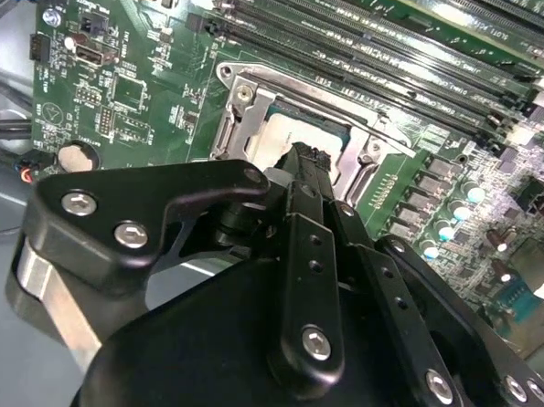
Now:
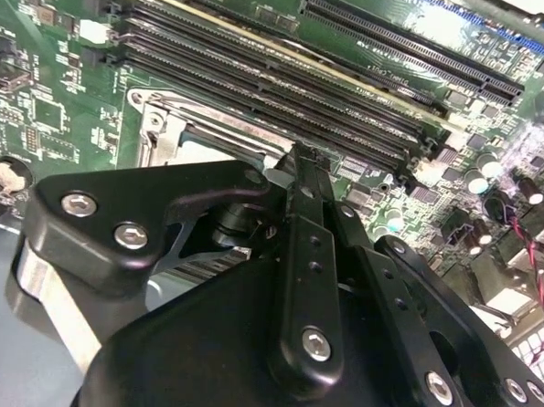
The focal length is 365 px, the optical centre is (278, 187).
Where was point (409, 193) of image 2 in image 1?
[495, 159]
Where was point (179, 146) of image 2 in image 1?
[265, 120]
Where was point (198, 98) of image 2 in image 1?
[287, 71]
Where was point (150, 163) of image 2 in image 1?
[229, 141]
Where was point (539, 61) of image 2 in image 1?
out of view
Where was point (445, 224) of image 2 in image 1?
[521, 194]
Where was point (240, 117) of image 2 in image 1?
[327, 89]
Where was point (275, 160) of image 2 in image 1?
[358, 132]
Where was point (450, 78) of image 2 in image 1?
[542, 39]
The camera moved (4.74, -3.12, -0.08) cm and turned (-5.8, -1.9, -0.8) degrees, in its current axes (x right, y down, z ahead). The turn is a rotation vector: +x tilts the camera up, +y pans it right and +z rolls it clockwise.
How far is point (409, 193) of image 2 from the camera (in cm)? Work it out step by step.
Match in image 1: (495, 159)
Lens distortion: small
With the camera's turn undone = (495, 159) rotated by (5.8, 1.9, 0.8) degrees = (515, 124)
Shift in x = 515 - 409 = 106 px
Pixels from centre = 515 - 278 = 237 px
Depth = (focal length * move right - pixels from centre * move ahead) / shift = (365 * 4.74 - 237 * (-0.08)) / 106 = (1730.1 - (-18.96)) / 106 = 1749.06 / 106 = 16.5 cm
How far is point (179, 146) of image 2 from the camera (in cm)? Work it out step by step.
Match in image 1: (265, 120)
Lens distortion: small
With the camera's turn undone = (265, 120) rotated by (5.8, 1.9, 0.8) degrees = (278, 81)
Shift in x = 278 - 179 = 99 px
Pixels from centre = 278 - 278 = 0 px
Depth = (focal length * move right - pixels from centre * move ahead) / shift = (365 * 4.74 - 0 * (-0.08)) / 99 = (1730.1 - 0) / 99 = 1730.1 / 99 = 17.5 cm
